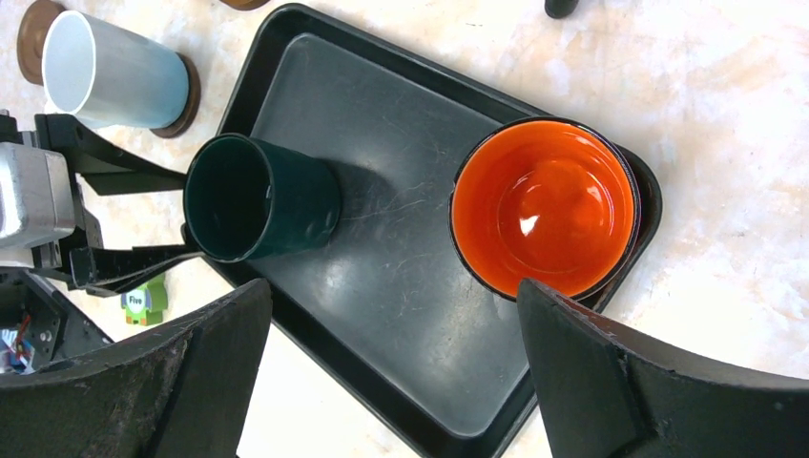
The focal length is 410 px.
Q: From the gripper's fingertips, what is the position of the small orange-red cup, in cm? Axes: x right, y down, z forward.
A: (9.5, -4.1, 11.8)
